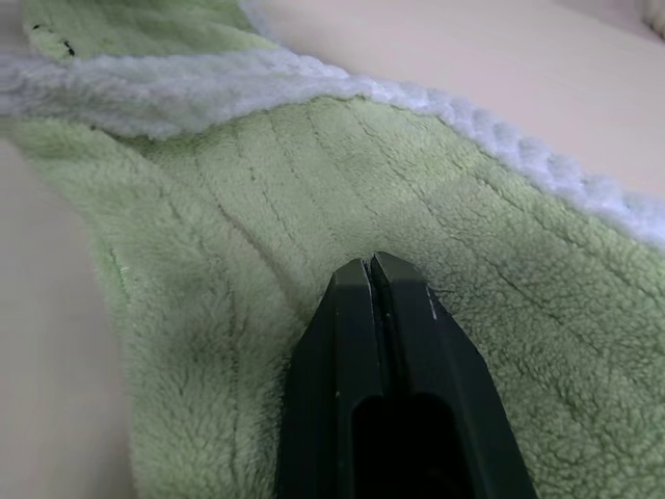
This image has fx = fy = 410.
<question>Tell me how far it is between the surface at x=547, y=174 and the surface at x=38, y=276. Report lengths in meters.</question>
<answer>0.126 m</answer>
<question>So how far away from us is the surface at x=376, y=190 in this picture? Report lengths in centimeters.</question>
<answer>11.1 cm</answer>
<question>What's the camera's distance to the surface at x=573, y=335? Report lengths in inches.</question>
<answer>3.1 in</answer>
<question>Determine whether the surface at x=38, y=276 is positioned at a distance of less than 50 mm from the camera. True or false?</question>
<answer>false</answer>
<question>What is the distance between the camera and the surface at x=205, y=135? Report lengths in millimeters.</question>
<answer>113 mm</answer>
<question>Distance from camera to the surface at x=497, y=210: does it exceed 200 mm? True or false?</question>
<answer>false</answer>
